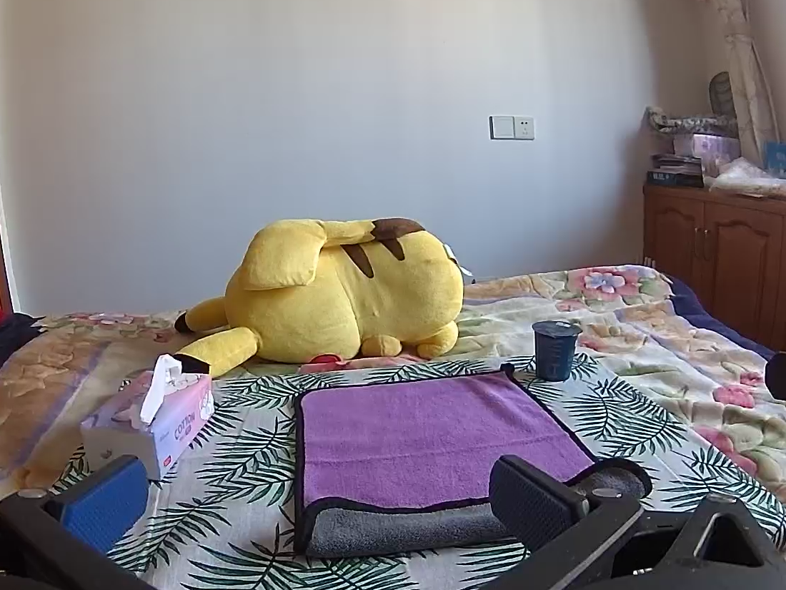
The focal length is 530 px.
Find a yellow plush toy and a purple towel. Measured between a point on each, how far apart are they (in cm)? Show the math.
Yellow plush toy: pixel (315, 288), depth ≈ 79.4 cm
Purple towel: pixel (414, 449), depth ≈ 50.8 cm
Gap in the image plane ≈ 20.8 cm
Depth gap = 79.4 - 50.8 = 28.6 cm
Straight-line distance = √(gap in the image plane² + depth gap²) = √(20.8² + 28.6²) = 35.4 cm
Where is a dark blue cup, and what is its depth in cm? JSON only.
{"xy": [557, 336], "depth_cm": 62.8}
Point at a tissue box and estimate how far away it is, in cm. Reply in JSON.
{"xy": [116, 430], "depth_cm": 46.9}
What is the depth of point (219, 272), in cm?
182.9
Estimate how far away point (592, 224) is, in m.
1.80
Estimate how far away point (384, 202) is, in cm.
177.0
